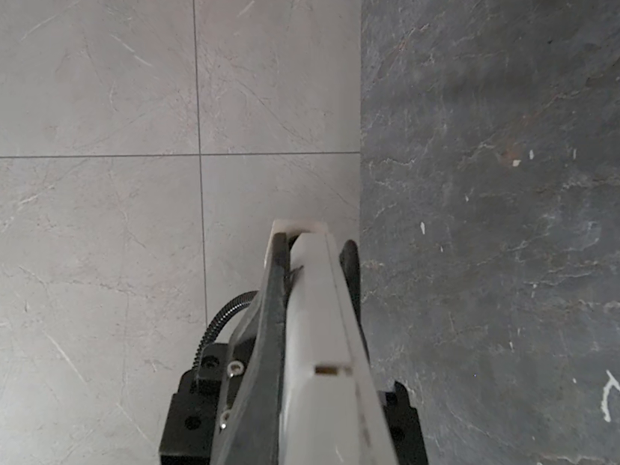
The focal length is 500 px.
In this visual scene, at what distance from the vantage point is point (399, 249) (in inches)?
19.33

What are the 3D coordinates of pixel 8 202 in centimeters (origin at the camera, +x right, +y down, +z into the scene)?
(-33.5, -3.1, 55.5)

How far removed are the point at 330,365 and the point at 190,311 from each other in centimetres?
55.2

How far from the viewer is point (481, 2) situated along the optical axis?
1.147ft

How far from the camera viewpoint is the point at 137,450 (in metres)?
0.63

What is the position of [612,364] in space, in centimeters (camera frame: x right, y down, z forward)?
(15.6, 6.4, 26.0)

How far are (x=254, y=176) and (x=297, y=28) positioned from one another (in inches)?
7.00

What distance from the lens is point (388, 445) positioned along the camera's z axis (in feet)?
0.27

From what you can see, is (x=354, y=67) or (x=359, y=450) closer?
(x=359, y=450)

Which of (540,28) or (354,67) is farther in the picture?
(354,67)

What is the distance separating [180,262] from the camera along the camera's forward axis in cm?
61.6

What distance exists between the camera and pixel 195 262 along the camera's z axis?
62.1cm

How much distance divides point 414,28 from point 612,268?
0.27 metres

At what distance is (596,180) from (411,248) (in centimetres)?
21.3

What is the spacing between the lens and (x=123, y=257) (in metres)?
0.60

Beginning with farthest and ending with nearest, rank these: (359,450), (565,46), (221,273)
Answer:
(221,273), (565,46), (359,450)

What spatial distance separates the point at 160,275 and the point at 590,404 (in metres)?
0.48

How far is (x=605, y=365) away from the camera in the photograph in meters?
0.26

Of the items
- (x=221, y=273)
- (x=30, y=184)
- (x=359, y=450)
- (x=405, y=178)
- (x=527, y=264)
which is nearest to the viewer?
(x=359, y=450)

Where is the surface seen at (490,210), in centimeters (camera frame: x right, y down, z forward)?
(12.5, -1.4, 35.0)

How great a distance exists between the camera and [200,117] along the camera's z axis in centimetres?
60.0

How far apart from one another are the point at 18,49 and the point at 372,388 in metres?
0.59

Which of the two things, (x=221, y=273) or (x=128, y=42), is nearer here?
(x=128, y=42)
